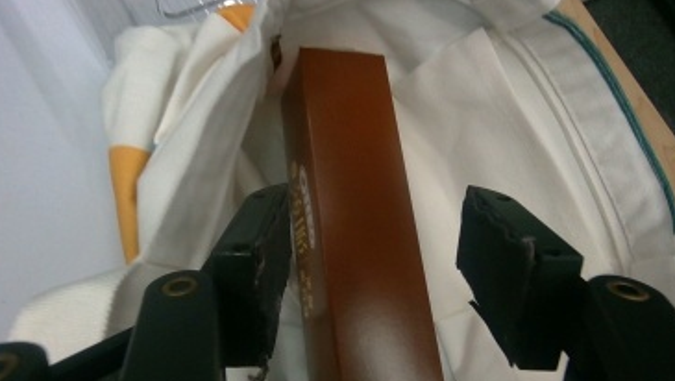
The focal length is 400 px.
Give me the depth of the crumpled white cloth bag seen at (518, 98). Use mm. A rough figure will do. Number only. 214
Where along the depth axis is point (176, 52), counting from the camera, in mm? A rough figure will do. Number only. 199
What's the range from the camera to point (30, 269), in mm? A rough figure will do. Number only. 202
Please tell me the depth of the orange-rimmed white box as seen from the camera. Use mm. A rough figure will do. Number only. not visible
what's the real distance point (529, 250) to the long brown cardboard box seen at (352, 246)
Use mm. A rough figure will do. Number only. 109
